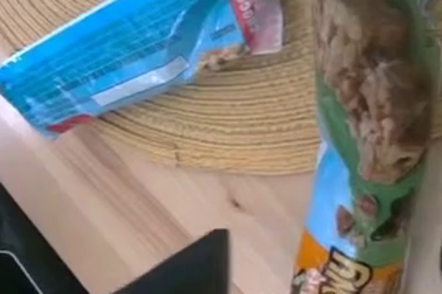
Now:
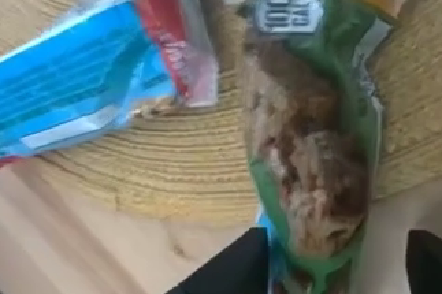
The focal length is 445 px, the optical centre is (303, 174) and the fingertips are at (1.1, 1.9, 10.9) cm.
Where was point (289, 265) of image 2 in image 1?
[355, 192]
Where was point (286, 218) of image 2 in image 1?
[356, 145]
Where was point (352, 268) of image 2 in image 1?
[413, 200]
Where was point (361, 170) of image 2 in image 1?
[426, 100]
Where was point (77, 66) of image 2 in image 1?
[151, 20]
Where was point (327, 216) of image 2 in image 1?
[394, 143]
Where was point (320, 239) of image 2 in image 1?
[387, 165]
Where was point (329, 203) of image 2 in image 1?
[396, 130]
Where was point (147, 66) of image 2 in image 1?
[216, 17]
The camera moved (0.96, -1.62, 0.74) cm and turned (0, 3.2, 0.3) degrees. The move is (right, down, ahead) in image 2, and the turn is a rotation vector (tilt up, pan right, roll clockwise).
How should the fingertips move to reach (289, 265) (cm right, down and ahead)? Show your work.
In image 1: (355, 192)
Lens distortion: small
With the camera's turn undone = (355, 192) rotated by (0, -3.2, -0.3) degrees = (330, 192)
Parallax in y = 192 - 265 = -73 px
Pixels from centre = 192 - 174 = 18 px
Depth = (focal length * move down - pixels from centre * move ahead) / parallax = (445 * (-1.62) - 18 * 0.74) / (-73) = (-720.9 - 13.32) / (-73) = -734.22 / (-73) = 10.1 cm
Right of the camera = (x - centre x) * depth / focal length = (289 - 303) * 10.1 / 445 = -0.3 cm
Down from the camera = (y - centre y) * depth / focal length = (265 - 174) * 10.1 / 445 = 2.1 cm
From the fingertips = (right, down, depth) - fingertips = (-0.3, 2.1, 10.1) - (1.1, 1.9, 10.9) = (-1.4, 0.2, -0.8) cm
Between the fingers? yes
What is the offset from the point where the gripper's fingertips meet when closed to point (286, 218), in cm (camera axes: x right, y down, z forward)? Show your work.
In image 1: (356, 145)
Lens distortion: small
With the camera's turn undone = (356, 145) rotated by (0, -3.2, -0.3) degrees = (331, 145)
Parallax in y = 145 - 218 = -73 px
Pixels from centre = 145 - 174 = -29 px
Depth = (focal length * move down - pixels from centre * move ahead) / parallax = (445 * (-1.62) - (-29) * 0.74) / (-73) = (-720.9 - (-21.46)) / (-73) = -699.44 / (-73) = 9.6 cm
Right of the camera = (x - centre x) * depth / focal length = (286 - 303) * 9.6 / 445 = -0.4 cm
Down from the camera = (y - centre y) * depth / focal length = (218 - 174) * 9.6 / 445 = 0.9 cm
From the fingertips = (right, down, depth) - fingertips = (-0.4, 0.9, 9.6) - (1.1, 1.9, 10.9) = (-1.5, -1.0, -1.3) cm
Between the fingers? maybe
